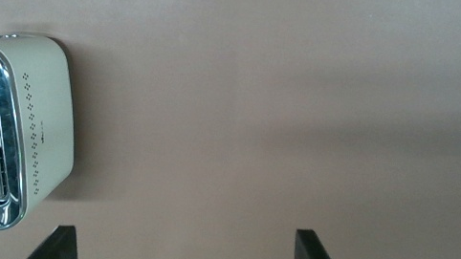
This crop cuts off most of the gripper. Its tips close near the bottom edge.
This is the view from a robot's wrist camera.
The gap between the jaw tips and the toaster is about 0.37 m.
